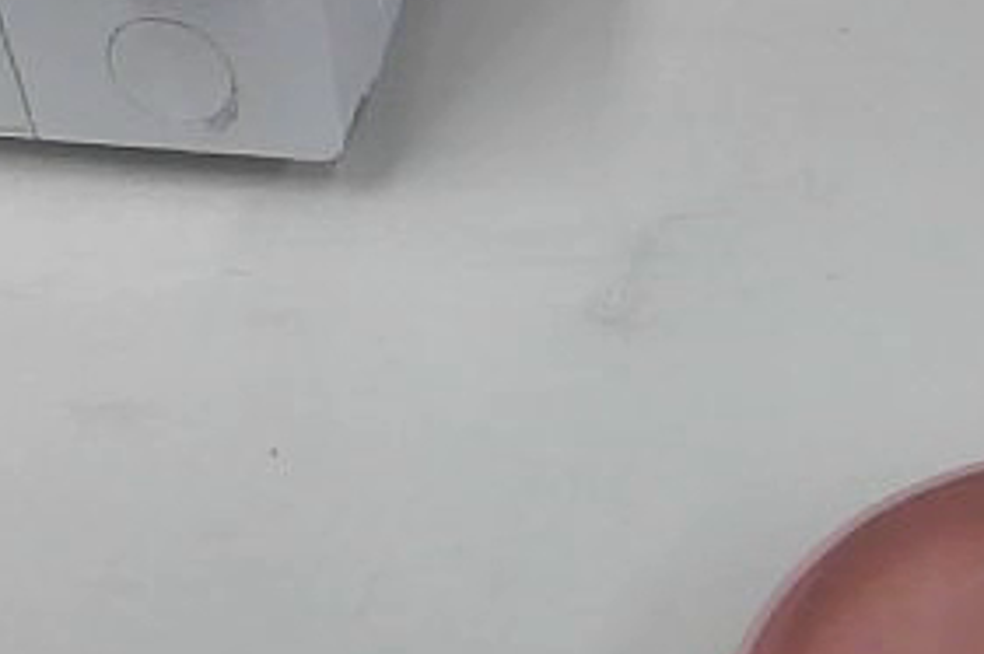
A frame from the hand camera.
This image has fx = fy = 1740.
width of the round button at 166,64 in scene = 3.4 cm
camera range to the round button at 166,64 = 49.5 cm
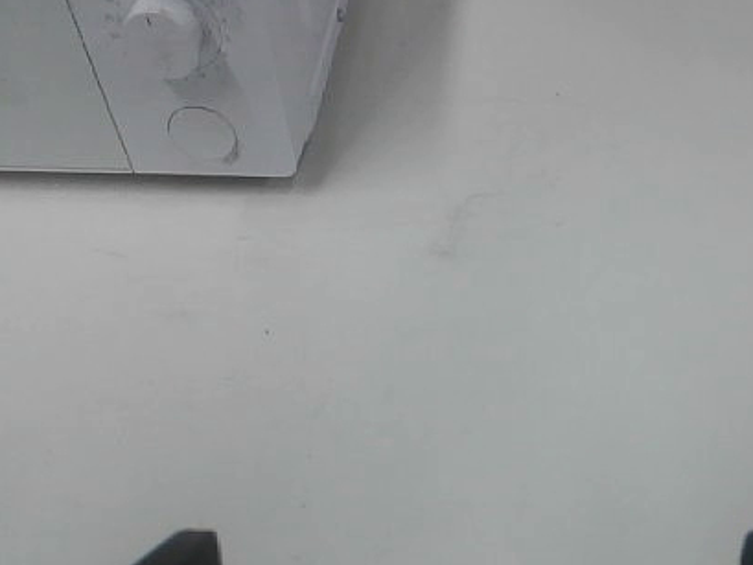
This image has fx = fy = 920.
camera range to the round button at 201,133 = 49.5 cm
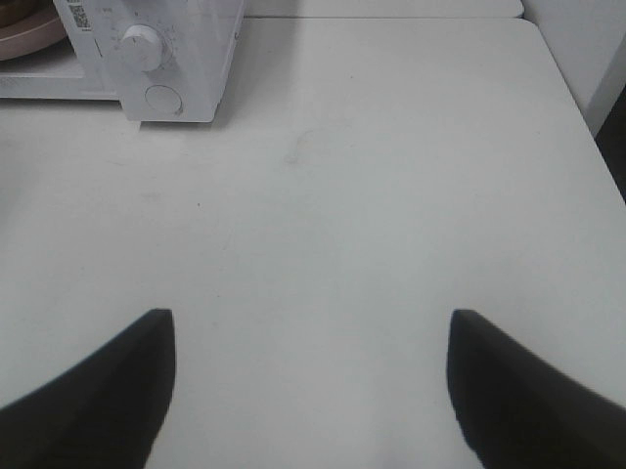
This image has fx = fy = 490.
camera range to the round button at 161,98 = 49.3 cm
